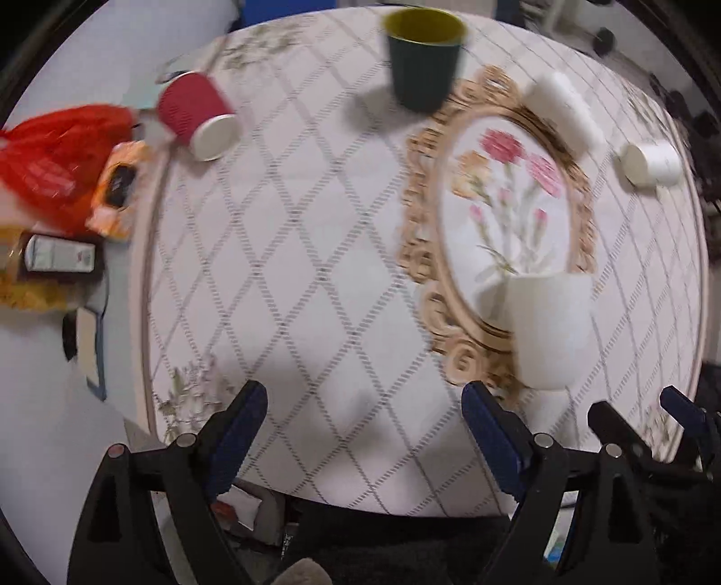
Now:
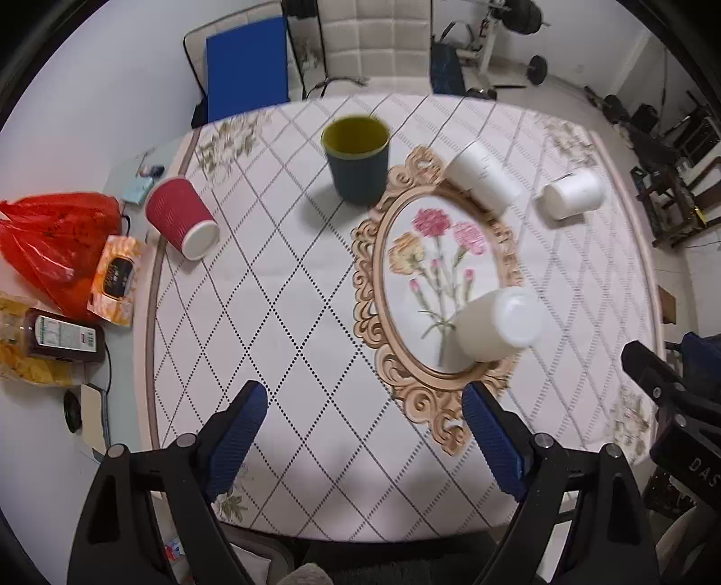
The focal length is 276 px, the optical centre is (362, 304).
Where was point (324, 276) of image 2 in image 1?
[364, 185]
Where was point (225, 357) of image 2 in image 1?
[231, 278]
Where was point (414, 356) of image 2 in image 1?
[465, 301]
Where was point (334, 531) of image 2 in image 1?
[333, 495]
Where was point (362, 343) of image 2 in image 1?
[403, 274]
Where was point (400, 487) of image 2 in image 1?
[419, 457]
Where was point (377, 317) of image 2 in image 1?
[427, 244]
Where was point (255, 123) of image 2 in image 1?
[296, 25]
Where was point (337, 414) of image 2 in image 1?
[359, 360]
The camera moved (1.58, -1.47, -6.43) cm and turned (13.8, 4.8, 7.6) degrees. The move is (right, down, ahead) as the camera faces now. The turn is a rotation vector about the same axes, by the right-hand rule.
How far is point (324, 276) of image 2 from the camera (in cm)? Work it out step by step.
In image 1: (364, 185)
Lens distortion: too large to triangulate
Estimated depth ≈ 32.0 cm
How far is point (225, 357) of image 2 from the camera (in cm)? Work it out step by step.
In image 1: (231, 278)
Lens distortion: too large to triangulate
Estimated depth ≈ 30.6 cm
